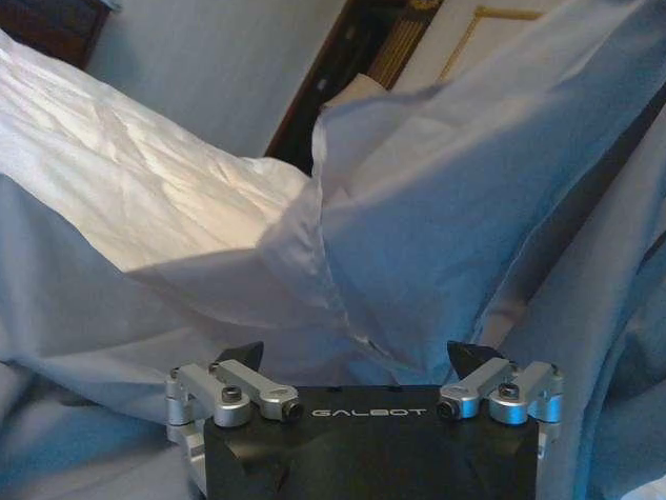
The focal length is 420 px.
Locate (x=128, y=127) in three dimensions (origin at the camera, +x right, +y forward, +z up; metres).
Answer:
(-0.509, 1.032, 0.304)

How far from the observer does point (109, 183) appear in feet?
1.857

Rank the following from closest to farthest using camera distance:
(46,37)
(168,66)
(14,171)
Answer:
(14,171) → (46,37) → (168,66)

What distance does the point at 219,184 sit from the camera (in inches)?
39.08

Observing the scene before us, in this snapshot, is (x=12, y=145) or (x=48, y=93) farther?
(x=48, y=93)

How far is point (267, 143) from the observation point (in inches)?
153.77

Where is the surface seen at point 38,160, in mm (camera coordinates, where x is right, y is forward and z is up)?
(-358, 502, 109)

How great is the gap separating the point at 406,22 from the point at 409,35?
0.132 meters

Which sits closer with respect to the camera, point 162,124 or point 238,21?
point 162,124

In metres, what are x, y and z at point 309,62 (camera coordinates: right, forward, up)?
(-0.209, 3.746, 1.689)

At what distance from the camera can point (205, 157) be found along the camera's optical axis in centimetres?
125.0

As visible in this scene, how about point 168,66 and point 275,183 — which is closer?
point 275,183

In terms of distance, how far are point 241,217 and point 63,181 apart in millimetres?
337

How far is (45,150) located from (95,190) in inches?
3.32

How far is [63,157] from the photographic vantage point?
1.790 ft

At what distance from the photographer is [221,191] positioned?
3.034 feet

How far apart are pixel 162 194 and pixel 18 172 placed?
0.227 meters

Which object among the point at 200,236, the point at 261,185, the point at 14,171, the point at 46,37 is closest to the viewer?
the point at 14,171

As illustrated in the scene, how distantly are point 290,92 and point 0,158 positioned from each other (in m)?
3.593

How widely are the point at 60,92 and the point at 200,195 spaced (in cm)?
49.0

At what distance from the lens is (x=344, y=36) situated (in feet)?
11.934

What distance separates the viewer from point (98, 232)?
0.448m

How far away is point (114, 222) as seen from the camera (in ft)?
1.606
